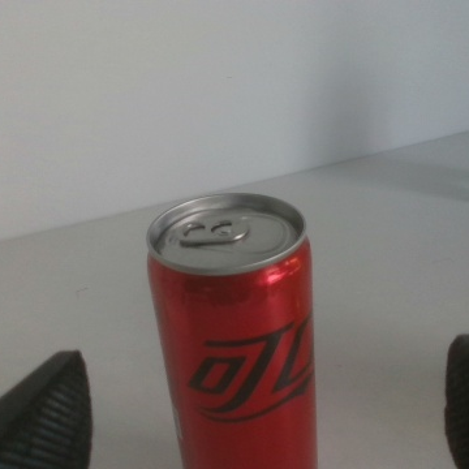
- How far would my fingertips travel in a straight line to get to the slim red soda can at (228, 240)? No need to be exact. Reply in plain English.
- It's 8 centimetres.
